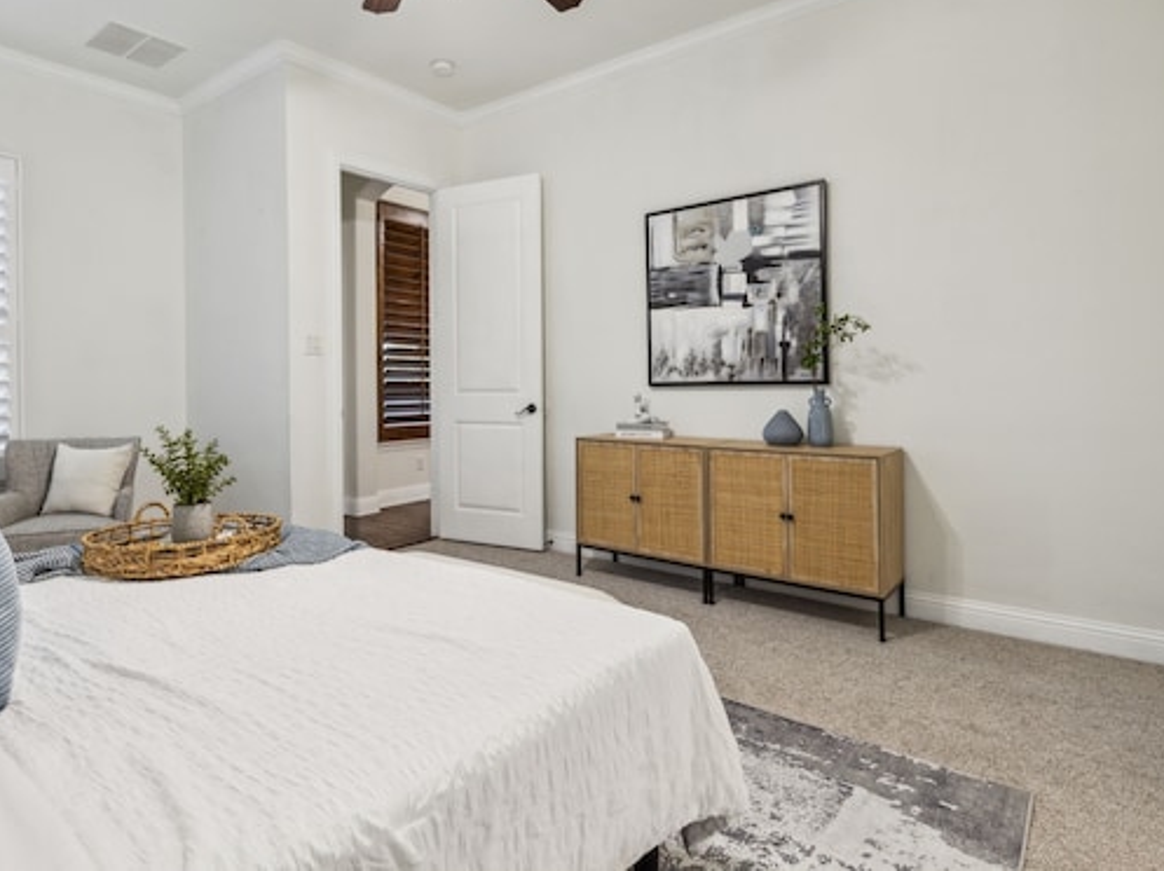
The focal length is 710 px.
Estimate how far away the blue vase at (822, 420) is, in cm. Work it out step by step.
Opposite edges: (821, 386), (820, 447)
Real span ~ 27.1 cm
Span in pixels = sqrt((821 - 820)**2 + (447 - 386)**2) = 61 px
Distance from the camera = focal length * real span / span in pixels = 710 * 27.1 / 61 = 315.4 cm
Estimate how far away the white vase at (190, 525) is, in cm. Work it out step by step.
Opposite edges: (170, 522), (215, 522)
Real span ~ 12.1 cm
Span in pixels = 215 - 170 = 45 px
Distance from the camera = focal length * real span / span in pixels = 710 * 12.1 / 45 = 190.9 cm
